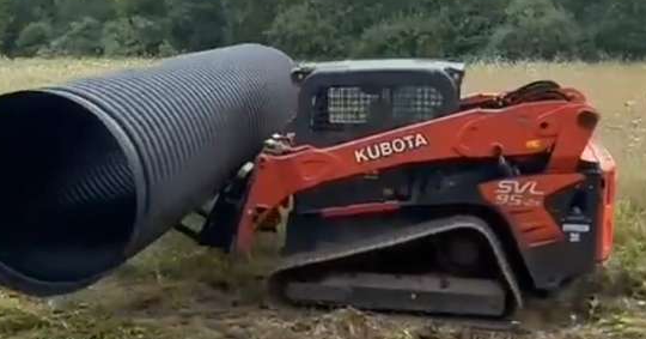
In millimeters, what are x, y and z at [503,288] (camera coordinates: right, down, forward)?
(1008, 670, 6476)

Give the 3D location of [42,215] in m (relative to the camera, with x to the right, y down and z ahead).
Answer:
(-1.60, 0.26, 6.26)

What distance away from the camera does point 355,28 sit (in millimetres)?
44928

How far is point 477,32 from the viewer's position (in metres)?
43.0

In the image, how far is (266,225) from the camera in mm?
6803

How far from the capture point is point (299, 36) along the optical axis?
44225 millimetres

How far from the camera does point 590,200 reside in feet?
21.1

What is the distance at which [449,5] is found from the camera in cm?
4556

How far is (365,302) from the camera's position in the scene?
21.4 ft

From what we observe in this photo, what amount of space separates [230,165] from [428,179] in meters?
1.27

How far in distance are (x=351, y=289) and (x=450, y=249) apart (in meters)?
0.63

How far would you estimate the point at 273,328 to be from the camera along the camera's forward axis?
606 centimetres

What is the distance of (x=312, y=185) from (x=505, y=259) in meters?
1.17

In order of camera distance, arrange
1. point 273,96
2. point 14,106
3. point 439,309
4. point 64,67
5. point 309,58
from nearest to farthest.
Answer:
point 14,106 < point 439,309 < point 273,96 < point 64,67 < point 309,58

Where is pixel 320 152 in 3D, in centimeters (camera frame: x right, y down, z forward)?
(-2, -10, 648)

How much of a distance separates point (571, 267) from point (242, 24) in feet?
135

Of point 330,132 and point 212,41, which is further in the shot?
point 212,41

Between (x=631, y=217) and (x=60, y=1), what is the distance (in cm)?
4987

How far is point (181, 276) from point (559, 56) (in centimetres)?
3277

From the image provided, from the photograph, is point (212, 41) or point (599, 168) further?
point (212, 41)

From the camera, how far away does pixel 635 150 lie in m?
10.5

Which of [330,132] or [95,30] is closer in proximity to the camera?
[330,132]

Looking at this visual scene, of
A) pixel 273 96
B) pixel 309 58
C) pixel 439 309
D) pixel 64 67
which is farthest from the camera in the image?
pixel 309 58
